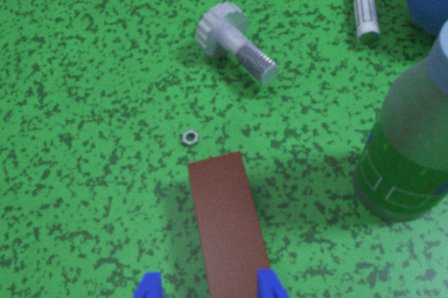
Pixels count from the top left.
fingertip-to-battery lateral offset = 11.2cm right
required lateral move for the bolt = Right
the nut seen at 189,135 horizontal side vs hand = Left
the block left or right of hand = Right
